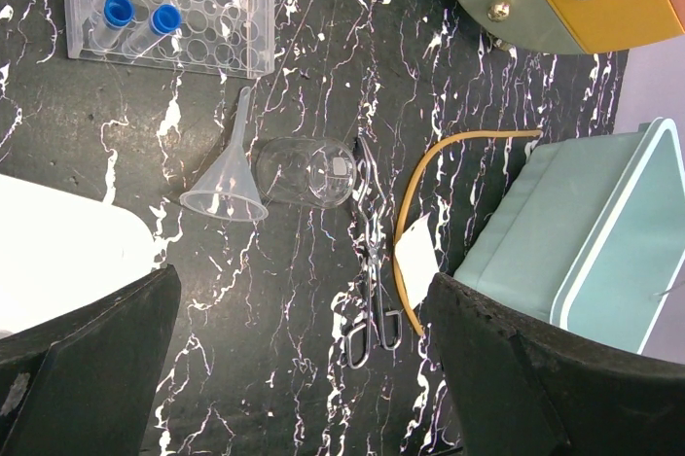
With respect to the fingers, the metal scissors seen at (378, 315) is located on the right.
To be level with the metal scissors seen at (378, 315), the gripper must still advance 5 in.
